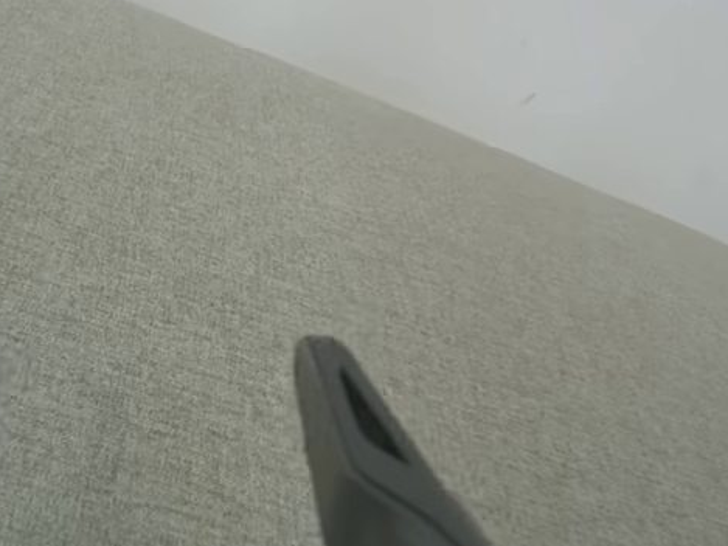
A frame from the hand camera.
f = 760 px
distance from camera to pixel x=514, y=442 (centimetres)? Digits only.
24.3
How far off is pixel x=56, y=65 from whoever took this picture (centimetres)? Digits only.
27.9
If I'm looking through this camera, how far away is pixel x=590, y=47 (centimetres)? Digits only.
65.0
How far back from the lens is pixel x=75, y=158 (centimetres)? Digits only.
23.6
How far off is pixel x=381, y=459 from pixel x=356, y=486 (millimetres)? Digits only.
4
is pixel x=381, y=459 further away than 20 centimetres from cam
nope
